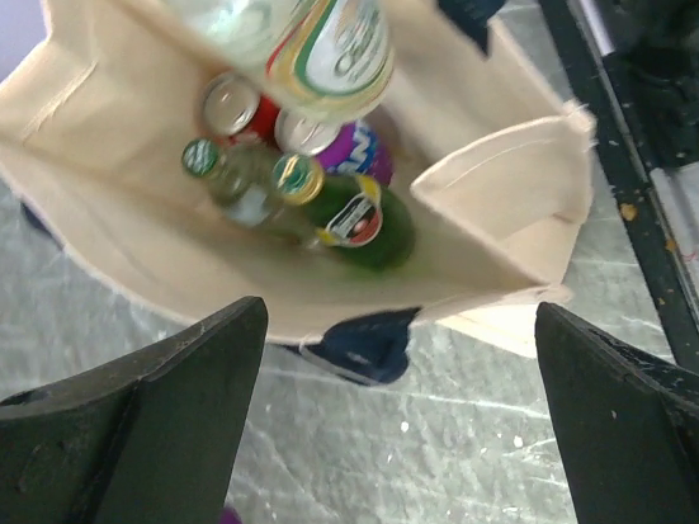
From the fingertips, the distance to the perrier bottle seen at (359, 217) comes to 19 cm.
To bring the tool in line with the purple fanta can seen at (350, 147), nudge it left.
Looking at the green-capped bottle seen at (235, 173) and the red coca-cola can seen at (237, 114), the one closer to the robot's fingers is the green-capped bottle.
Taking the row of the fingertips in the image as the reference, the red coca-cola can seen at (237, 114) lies above it.
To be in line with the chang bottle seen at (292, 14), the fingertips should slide 4 cm to the left.
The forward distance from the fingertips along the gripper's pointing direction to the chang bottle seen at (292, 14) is 7 cm.
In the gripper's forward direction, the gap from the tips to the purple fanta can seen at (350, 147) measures 22 cm.
